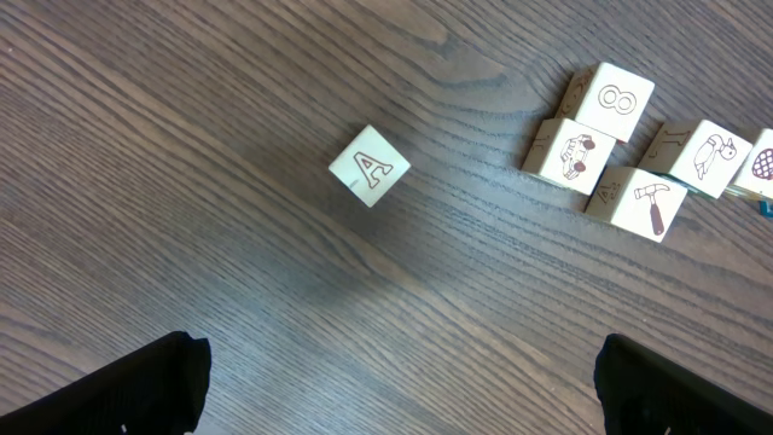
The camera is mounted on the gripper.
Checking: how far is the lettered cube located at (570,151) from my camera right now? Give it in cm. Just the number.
19.2

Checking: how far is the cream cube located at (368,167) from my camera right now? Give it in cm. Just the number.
19.3

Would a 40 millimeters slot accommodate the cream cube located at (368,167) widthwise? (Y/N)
Y

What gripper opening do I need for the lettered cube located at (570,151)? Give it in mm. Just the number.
36

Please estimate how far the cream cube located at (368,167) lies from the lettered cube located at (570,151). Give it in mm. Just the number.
100

